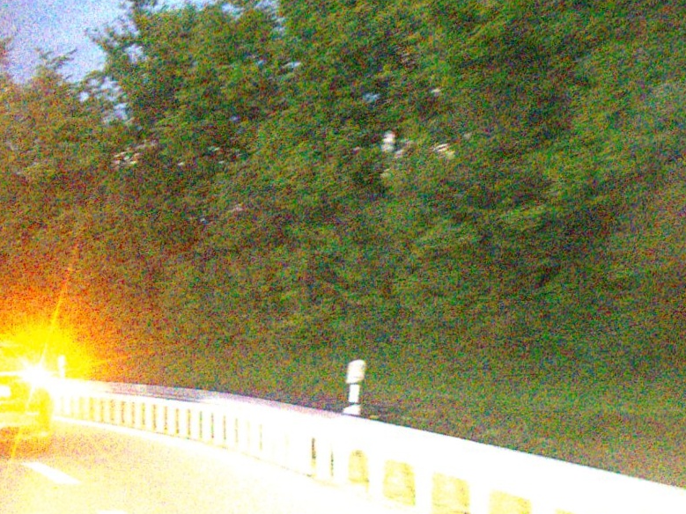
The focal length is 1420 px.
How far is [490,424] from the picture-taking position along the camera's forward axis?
53.8 feet

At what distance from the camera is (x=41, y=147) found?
4108cm

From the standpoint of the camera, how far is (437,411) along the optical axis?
705 inches

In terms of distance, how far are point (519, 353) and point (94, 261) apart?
63.9ft

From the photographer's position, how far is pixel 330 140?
90.8 feet

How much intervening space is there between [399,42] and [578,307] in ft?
29.8

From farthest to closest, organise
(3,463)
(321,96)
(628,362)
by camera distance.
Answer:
(321,96), (3,463), (628,362)

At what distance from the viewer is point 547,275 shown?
21961 millimetres

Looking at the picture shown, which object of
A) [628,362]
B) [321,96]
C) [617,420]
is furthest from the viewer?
[321,96]

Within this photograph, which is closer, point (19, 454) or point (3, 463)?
point (3, 463)

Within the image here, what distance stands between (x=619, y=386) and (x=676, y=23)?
412 centimetres

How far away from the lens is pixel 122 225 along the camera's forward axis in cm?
3589

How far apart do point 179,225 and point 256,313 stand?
15.8 feet

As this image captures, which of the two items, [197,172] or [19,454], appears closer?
[19,454]

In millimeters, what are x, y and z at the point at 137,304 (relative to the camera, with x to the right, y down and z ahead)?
(-5173, 1133, 35672)

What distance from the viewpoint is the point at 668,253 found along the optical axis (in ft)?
55.7

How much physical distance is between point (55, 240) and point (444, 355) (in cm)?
1914

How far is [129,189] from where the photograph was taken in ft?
118

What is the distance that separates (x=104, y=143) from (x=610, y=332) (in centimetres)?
1917

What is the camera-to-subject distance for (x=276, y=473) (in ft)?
55.2

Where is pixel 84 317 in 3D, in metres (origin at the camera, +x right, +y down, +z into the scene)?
(-6.88, 1.52, 37.53)

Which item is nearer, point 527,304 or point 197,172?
point 527,304

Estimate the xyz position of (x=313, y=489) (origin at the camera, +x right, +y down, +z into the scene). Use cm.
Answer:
(-31, 235, 1497)
